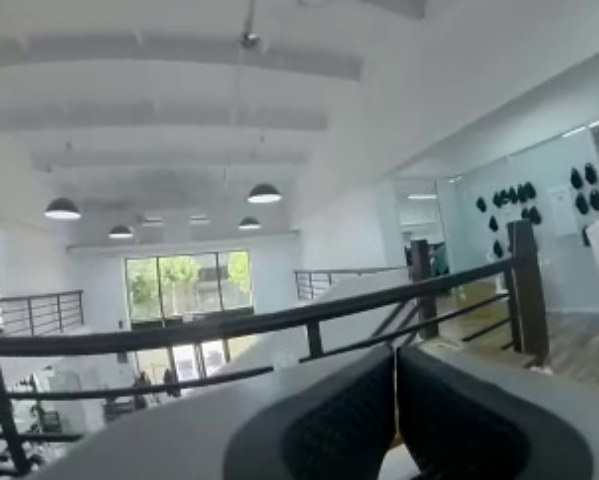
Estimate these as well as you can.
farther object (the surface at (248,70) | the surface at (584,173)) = the surface at (248,70)
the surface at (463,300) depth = 3.99 meters
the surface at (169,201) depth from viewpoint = 6.66 meters
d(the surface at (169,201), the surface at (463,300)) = 6.15 meters
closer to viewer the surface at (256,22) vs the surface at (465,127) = the surface at (465,127)
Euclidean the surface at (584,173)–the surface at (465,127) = 1.91 meters
